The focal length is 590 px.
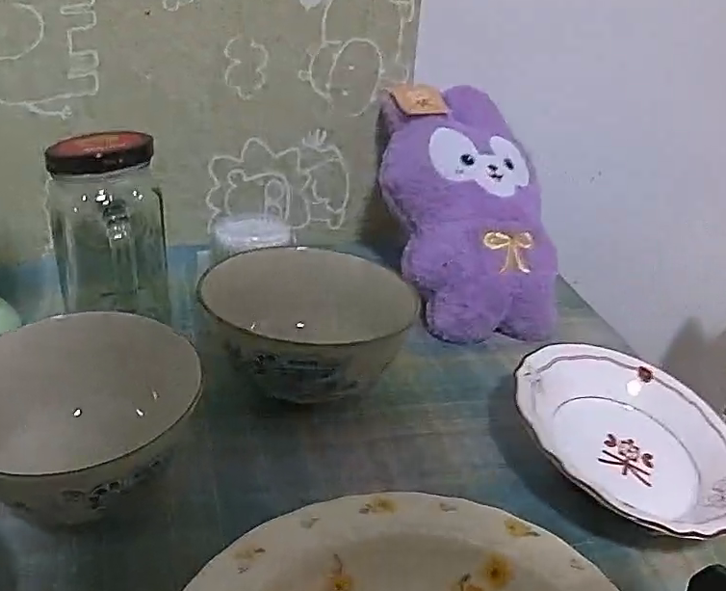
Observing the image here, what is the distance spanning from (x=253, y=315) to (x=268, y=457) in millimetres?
92

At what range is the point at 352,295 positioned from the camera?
379 millimetres

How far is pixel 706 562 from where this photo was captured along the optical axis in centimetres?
28.3

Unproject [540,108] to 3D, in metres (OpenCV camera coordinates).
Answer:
(0.179, -0.191, 0.551)

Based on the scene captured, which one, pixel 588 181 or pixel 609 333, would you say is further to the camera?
pixel 588 181

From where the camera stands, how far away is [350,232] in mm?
559

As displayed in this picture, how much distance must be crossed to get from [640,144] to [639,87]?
6.5 cm

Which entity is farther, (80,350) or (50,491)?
(80,350)

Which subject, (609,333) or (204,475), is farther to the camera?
(609,333)

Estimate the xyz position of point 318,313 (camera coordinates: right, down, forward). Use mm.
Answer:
(-28, 12, 378)

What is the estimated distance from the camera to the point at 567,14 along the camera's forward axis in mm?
512

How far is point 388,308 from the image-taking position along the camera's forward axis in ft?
1.18

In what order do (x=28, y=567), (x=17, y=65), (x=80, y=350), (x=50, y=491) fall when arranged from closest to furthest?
1. (x=50, y=491)
2. (x=28, y=567)
3. (x=80, y=350)
4. (x=17, y=65)

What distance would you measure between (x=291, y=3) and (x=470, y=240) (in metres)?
0.24

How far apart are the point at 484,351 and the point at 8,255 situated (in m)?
0.41

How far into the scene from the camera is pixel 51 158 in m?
0.33

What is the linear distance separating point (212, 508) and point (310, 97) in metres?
0.35

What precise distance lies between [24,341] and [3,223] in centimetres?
24.2

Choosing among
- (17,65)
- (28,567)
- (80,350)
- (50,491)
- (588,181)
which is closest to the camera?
(50,491)

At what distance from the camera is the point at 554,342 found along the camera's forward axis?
0.47 meters

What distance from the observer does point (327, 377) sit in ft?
0.99

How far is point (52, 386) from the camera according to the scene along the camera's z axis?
0.27 metres

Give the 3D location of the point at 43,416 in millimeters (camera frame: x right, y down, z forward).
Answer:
(-159, 56, 261)
